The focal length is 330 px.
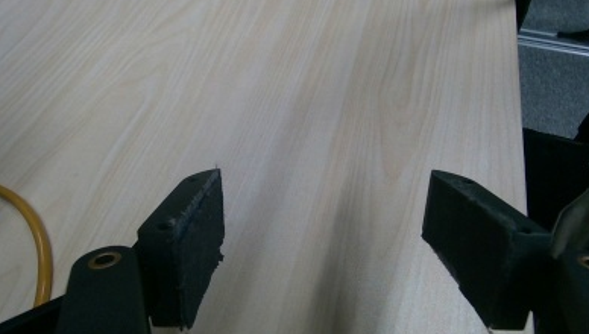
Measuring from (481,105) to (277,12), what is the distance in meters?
0.161

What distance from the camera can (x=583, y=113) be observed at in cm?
103.2

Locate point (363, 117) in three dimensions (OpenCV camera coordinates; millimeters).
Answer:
(42, -30, 201)

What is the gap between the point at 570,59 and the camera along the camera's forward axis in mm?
1149

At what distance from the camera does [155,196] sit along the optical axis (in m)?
0.178

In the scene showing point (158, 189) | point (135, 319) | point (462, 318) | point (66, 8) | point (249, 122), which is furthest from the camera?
point (66, 8)

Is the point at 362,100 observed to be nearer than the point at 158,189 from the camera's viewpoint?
No

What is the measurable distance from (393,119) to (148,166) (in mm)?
147

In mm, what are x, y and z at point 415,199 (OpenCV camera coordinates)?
(64, 17, 173)

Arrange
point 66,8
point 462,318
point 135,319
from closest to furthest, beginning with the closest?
1. point 135,319
2. point 462,318
3. point 66,8

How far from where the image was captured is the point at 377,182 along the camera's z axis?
17.9cm

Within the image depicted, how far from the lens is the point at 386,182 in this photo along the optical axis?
0.178 meters

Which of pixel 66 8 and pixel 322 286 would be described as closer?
pixel 322 286

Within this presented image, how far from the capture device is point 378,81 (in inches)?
8.50

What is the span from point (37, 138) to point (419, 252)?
229 mm

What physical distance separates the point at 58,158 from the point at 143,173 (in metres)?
0.054

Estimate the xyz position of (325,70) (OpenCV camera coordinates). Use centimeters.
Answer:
(2.1, -6.5, 22.2)

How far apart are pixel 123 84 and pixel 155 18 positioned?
6.9 cm

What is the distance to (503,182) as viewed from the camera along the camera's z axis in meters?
0.176

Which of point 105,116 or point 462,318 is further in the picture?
point 105,116

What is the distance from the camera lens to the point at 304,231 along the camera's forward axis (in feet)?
0.545

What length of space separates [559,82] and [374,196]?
128.9 centimetres

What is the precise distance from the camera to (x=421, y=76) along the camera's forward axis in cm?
21.7
